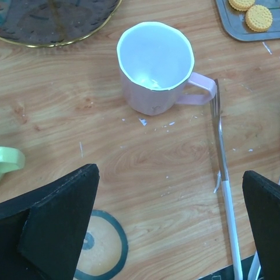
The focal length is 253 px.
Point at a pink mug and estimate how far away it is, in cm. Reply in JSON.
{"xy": [154, 67], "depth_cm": 34.7}
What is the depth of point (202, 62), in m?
0.404
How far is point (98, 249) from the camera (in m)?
0.315
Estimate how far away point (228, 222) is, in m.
0.345
